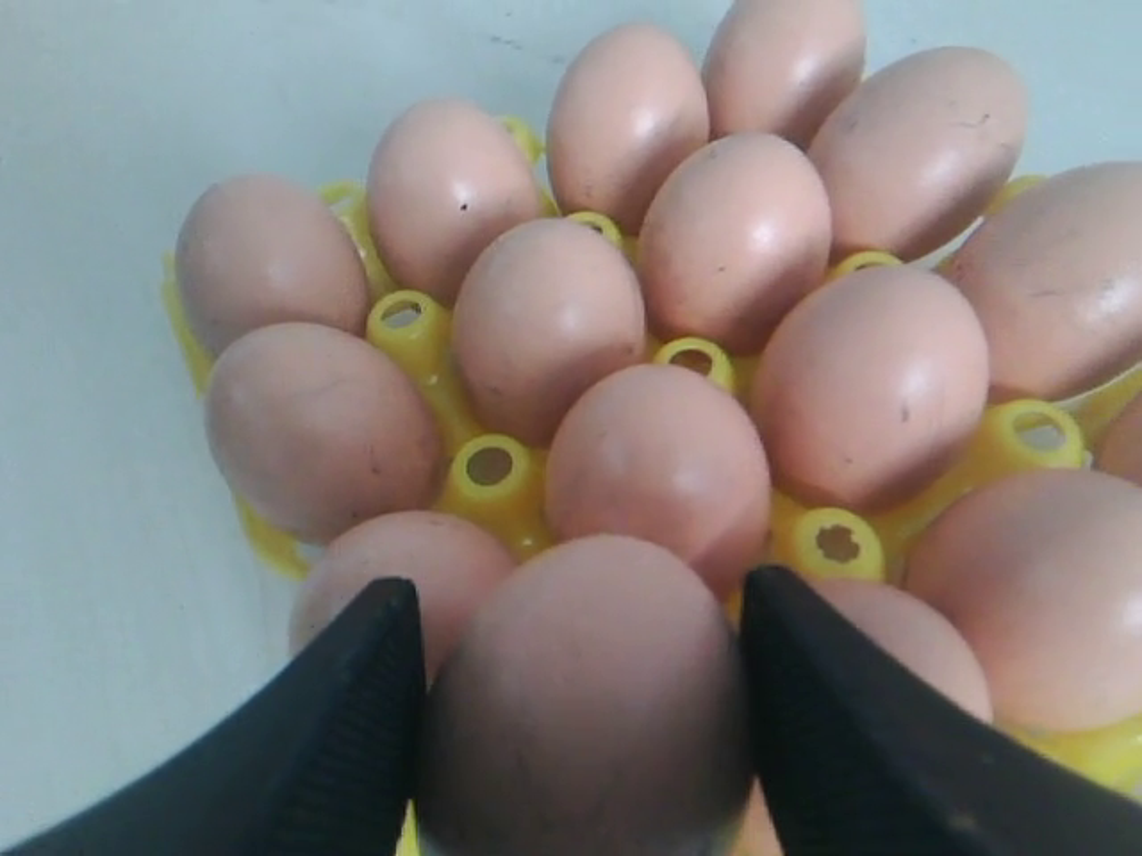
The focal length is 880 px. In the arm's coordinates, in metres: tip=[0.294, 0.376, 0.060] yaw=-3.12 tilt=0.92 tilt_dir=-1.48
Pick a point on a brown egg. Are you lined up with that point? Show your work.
Brown egg: pixel (584, 732)
Spot straight below the gripper: (579, 641)
Error right in the image ≈ 0.002 m
Error up in the image ≈ -0.015 m
Image right, in the arm's axes = (cos(yaw), sin(yaw)) = (cos(-3.12), sin(-3.12)) = (-1.000, -0.022)
Image up, in the arm's axes = (-sin(yaw), cos(yaw)) = (0.022, -1.000)
Move = error right · image right + error up · image up = 0.002 · (-1.000, -0.022) + (-0.015) · (0.022, -1.000) = (-0.002, 0.015) m
Target = tip + move = (0.294, 0.376) + (-0.002, 0.015) = (0.292, 0.391) m
Distance to move = √((-0.002)² + 0.015²) = 0.015 m
Lined up (within 0.02 m)? 0.015 < 0.02, so yes
